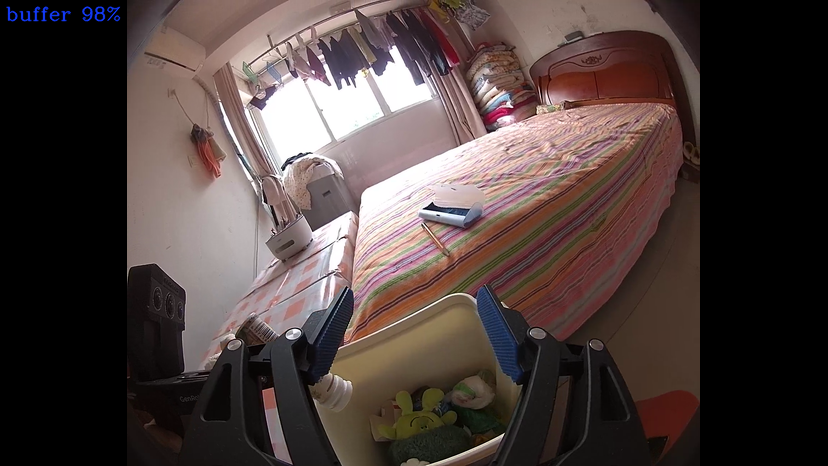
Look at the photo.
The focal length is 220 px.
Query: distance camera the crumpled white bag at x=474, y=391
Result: approx. 22.3 cm
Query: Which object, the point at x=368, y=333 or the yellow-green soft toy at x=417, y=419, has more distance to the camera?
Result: the point at x=368, y=333
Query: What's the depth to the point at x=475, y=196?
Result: approx. 36.3 cm
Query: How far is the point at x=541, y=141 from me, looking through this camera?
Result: approx. 69.3 cm
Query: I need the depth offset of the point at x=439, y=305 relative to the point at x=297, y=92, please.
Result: approx. -187.4 cm
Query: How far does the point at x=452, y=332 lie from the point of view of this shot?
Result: approx. 23.5 cm
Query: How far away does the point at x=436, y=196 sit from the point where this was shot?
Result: approx. 46.6 cm
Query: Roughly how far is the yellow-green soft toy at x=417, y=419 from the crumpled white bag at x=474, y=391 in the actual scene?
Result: approx. 8.1 cm
